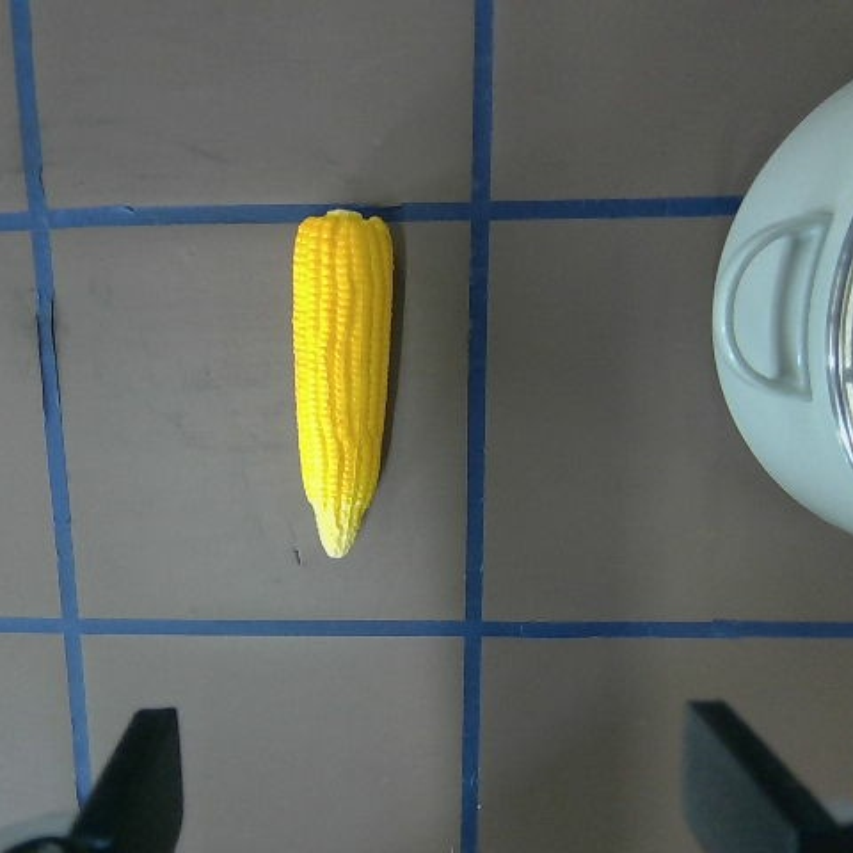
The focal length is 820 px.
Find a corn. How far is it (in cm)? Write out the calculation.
Location: (342, 256)
Edges: (342, 210), (342, 555)
Apparent size = 555 - 210 = 345 px
Actual size ≈ 18.2 cm
Depth = focal length * actual size / apparent size = 820 * 18.2 / 345 = 43.3 cm
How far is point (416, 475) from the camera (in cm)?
46.8
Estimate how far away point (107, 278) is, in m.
0.454
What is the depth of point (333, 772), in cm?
50.5
